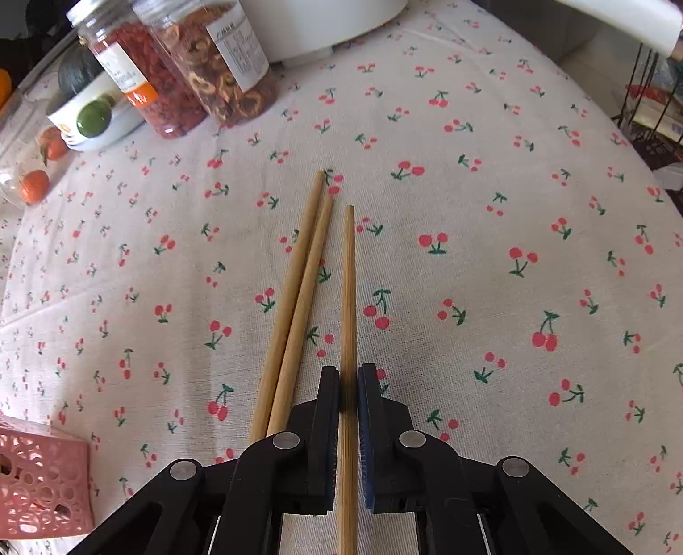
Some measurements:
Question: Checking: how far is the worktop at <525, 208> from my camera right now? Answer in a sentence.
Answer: The depth is 0.146 m.

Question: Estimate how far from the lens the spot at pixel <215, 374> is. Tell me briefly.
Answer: Depth: 0.147 m.

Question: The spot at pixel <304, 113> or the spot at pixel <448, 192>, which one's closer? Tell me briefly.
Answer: The spot at pixel <448, 192>, I think.

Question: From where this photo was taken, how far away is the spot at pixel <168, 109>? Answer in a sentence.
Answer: The depth is 0.204 m.

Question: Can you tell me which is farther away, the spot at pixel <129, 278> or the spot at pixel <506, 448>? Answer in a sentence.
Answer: The spot at pixel <129, 278> is the more distant one.

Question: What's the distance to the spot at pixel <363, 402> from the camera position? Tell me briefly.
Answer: 0.096 m from the camera.

